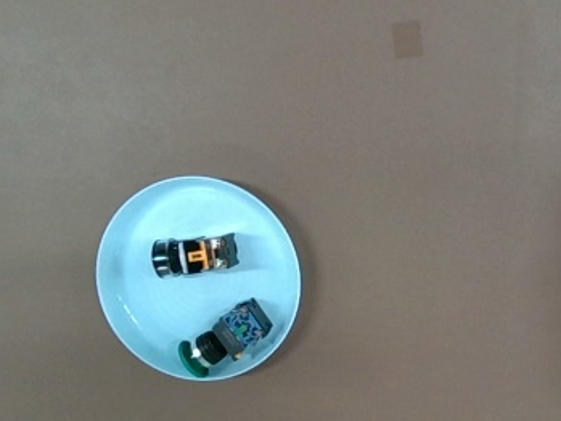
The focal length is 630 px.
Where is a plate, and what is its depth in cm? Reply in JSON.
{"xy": [131, 306], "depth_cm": 57.3}
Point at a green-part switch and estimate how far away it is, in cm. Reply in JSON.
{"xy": [227, 338], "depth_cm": 54.4}
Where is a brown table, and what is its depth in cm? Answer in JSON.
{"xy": [418, 175], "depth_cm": 54.4}
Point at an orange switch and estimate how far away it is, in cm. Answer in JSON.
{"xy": [196, 254], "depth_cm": 52.9}
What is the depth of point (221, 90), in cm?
54.4
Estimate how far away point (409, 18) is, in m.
0.524
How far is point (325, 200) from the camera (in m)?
0.552
